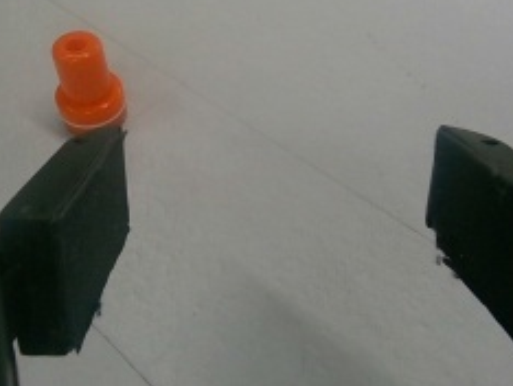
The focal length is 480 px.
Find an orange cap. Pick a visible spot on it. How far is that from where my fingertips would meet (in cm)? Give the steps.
Where the fingertips would meet: at (273, 158), depth ≈ 11.2 cm
Orange cap: at (90, 93), depth ≈ 17.6 cm
Forward = object depth - fingertip depth = 17.6 - 11.2 = 6.4 cm
Right of the fingertips ≈ -6.2 cm
Down from the fingertips ≈ -2.0 cm
Distance = sqrt(forward^2 + right^2 + down^2) = sqrt(6.4^2 + (-6.2)^2 + (-2.0)^2) = 9.1 cm
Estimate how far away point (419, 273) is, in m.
0.16
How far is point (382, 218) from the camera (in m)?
0.17
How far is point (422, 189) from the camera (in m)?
0.18
